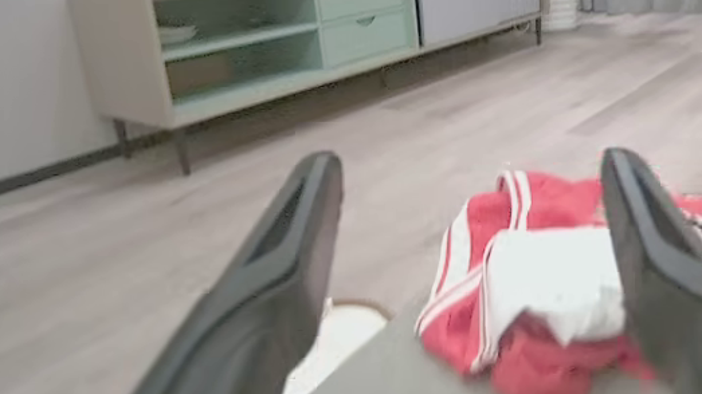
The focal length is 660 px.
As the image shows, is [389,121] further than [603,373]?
Yes

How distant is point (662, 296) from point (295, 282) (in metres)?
0.045

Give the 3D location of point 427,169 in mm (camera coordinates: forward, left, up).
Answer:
(1701, -199, 71)

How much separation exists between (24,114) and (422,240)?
47.09 inches

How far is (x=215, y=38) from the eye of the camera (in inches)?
78.03

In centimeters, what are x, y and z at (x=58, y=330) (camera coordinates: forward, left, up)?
(124.3, 48.9, -22.2)

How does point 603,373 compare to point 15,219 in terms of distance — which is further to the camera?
point 15,219

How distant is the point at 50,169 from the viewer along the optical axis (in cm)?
199.4

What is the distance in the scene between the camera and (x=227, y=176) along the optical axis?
1.859m

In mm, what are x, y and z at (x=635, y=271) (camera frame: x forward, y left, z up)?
(87, -39, -10)

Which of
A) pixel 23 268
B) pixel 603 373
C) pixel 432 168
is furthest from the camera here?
pixel 432 168

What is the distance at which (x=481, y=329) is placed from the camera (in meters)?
0.353

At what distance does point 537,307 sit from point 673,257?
0.241 metres

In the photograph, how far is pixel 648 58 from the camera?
8.221 ft

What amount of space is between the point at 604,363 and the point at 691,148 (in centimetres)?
147.9

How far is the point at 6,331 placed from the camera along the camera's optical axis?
4.174ft

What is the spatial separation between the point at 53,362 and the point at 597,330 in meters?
1.061

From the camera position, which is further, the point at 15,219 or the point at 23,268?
the point at 15,219

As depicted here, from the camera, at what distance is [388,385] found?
37.4cm

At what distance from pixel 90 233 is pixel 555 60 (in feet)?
6.177

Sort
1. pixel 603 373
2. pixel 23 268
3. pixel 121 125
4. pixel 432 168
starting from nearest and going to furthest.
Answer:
pixel 603 373 → pixel 23 268 → pixel 432 168 → pixel 121 125

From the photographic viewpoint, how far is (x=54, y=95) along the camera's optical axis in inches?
76.62

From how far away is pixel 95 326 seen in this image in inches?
48.84
